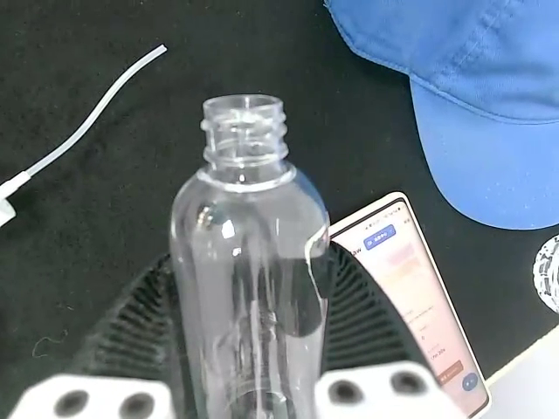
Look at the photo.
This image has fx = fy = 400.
Compute the norm of the vector from the point at <381, 341> to the point at <356, 226>. In inches, please. Answer in a sentence.
Answer:
Taking depth into account, the point at <381, 341> and the point at <356, 226> are 6.2 in apart.
How far does the point at <289, 222> lie from the point of view of this shot (inches)? Answer in a sentence.
Answer:
From the viewpoint of this photo, the point at <289, 222> is 4.5 in away.
Does the gap between the lens and the point at <356, 226> exceed 4 in? Yes or no?
Answer:
Yes
Pick the nearer of the point at <530, 15> and the point at <120, 405>. Answer in a sentence.
Answer:
Between the point at <530, 15> and the point at <120, 405>, the one that comes first in depth is the point at <120, 405>.
So which is further, the point at <381, 341> or the point at <282, 206>? Answer in a sentence.
Answer:
Of the pair the point at <381, 341> and the point at <282, 206>, the one farther out is the point at <282, 206>.
What is the Euclidean distance between the point at <289, 222> and the point at <120, 405> (inches)? Answer in a sentence.
Answer:
From the point at <289, 222> to the point at <120, 405> it is 2.4 in.
How far does the point at <453, 259> lie from the point of view of this shot (inches)? Tell me briefly.
Answer:
The point at <453, 259> sits 10.5 in from the camera.
